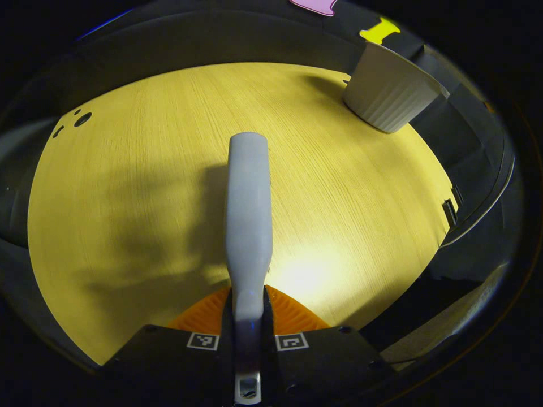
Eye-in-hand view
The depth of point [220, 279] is 166 mm.
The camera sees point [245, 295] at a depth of 93 mm.
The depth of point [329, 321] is 175 mm.
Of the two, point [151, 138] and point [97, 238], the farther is point [151, 138].
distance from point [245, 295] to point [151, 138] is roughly 246 mm
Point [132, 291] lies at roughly 131 mm from the camera.
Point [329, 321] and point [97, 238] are 312 mm apart.
